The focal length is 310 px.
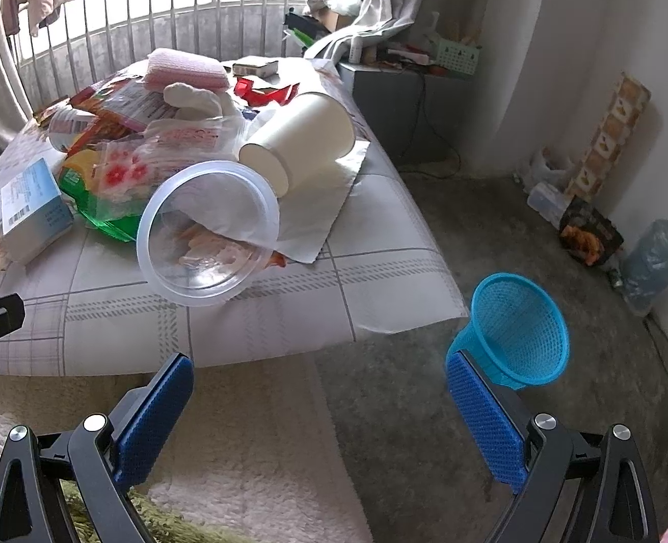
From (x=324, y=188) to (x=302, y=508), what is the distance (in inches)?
10.48

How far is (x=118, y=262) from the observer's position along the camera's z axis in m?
0.203

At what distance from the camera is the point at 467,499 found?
1.629ft

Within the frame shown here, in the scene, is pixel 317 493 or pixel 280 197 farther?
pixel 280 197

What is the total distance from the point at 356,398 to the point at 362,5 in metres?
1.469

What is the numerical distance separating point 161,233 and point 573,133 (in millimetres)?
1805

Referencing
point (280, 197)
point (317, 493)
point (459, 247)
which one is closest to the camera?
point (317, 493)

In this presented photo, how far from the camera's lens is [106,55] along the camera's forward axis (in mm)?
1297

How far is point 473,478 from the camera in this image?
528 mm

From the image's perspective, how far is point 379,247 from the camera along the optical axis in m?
0.243

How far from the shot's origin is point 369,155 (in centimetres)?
33.0

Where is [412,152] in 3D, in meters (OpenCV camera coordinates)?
(0.320, -0.479, 1.183)

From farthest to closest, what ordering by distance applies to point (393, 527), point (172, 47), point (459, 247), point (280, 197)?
1. point (172, 47)
2. point (459, 247)
3. point (393, 527)
4. point (280, 197)

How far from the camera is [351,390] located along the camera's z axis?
2.092 feet

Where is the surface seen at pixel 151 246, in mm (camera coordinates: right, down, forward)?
(-144, -20, 217)

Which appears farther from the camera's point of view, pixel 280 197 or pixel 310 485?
pixel 280 197

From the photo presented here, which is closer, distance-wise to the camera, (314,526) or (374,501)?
(314,526)

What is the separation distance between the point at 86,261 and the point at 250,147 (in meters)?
0.166

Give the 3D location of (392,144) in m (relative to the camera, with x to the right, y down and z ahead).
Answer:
(0.224, -0.481, 1.108)

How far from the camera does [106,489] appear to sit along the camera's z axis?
0.129 feet

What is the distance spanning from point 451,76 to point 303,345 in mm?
1233

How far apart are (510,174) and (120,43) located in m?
2.497

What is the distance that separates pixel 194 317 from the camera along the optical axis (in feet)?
0.620
